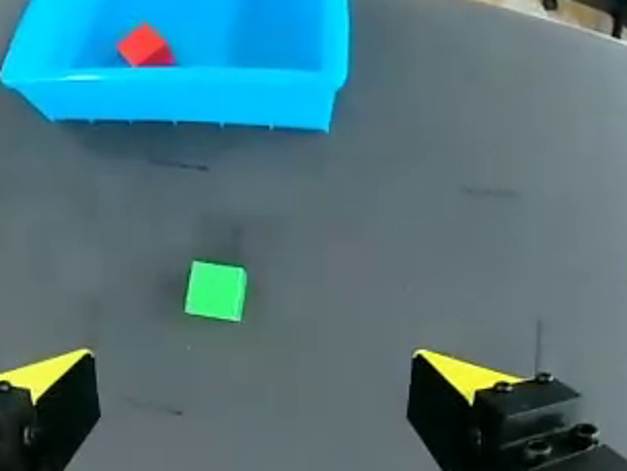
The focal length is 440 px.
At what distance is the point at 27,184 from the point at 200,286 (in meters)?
0.167

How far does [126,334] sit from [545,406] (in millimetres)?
246

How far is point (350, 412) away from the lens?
0.250 meters

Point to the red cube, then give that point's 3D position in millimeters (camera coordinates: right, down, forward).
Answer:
(146, 44), at (-114, -133, 266)

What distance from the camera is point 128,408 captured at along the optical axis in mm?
243

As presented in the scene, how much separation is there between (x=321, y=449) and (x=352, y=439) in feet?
0.065

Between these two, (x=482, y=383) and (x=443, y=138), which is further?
(x=443, y=138)

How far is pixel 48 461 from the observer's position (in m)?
0.064

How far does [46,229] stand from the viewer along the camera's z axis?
266 mm

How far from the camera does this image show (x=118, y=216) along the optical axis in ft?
0.887

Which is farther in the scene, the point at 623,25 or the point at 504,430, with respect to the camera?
the point at 623,25

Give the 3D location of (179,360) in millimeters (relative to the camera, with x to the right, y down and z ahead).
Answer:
(-81, 78, 252)

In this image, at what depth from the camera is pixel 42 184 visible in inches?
10.74

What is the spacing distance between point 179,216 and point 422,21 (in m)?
0.244

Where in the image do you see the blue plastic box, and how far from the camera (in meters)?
(257, 101), 0.254 meters

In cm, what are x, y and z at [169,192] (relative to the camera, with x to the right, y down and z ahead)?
(-9.5, -2.8, 27.6)

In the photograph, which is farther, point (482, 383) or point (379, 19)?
point (379, 19)

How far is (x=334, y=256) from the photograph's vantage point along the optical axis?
0.271 metres

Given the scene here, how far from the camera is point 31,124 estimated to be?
0.929ft
